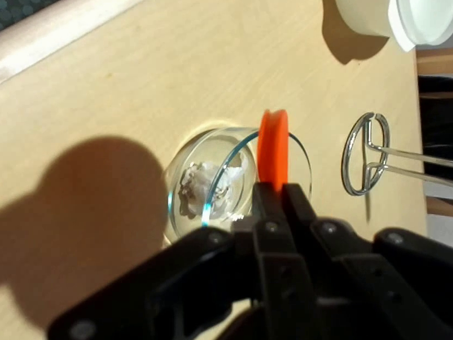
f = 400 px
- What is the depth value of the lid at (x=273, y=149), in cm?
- about 16.9cm
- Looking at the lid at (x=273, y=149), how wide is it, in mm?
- about 13mm
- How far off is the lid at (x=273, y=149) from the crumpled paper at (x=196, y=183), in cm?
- about 22.5cm
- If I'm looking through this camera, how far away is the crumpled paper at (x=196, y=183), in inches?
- about 15.3in
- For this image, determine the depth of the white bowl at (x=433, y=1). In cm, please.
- about 53.4cm
